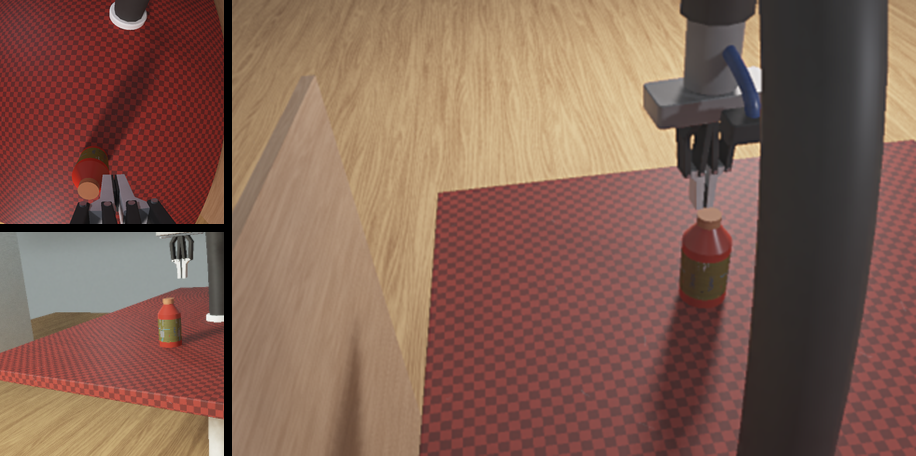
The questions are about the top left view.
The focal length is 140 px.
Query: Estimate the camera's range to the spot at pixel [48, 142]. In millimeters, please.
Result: About 294 mm from the camera.
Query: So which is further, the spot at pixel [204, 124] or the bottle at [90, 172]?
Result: The spot at pixel [204, 124] sits farther back.
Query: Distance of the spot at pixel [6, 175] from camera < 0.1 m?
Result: no
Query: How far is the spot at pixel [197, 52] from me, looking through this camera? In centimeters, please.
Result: Its depth is about 31.0 cm.
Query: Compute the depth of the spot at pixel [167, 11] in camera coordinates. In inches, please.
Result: It's about 11.9 in away.
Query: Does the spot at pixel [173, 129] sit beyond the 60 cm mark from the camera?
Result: no
